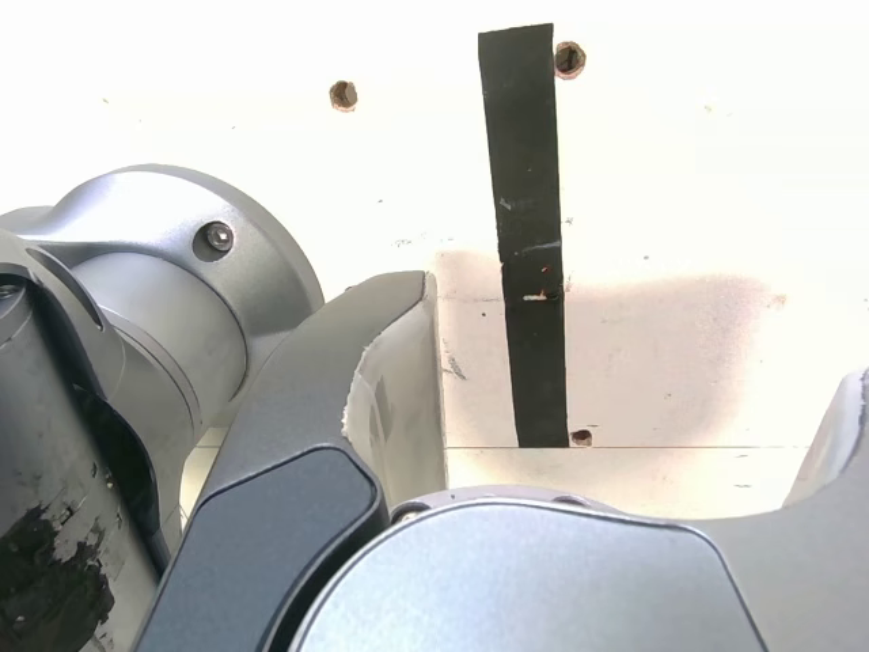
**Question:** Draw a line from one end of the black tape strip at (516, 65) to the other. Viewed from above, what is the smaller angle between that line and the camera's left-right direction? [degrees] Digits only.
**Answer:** 81

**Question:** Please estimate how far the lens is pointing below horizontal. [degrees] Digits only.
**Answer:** 58

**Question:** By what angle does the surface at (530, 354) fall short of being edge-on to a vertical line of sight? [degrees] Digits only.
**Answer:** 89

